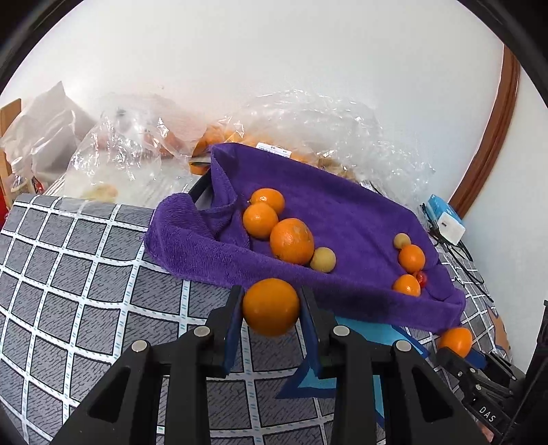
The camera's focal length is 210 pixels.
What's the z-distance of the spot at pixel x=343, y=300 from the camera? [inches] Approx. 6 inches.
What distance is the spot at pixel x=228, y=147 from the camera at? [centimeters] Approx. 26 centimeters.
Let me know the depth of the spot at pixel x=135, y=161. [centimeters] Approx. 20 centimeters.
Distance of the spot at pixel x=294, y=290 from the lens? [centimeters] Approx. 11 centimeters.
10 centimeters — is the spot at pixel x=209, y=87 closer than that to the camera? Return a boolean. False
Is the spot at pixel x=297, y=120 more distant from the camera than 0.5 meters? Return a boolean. False
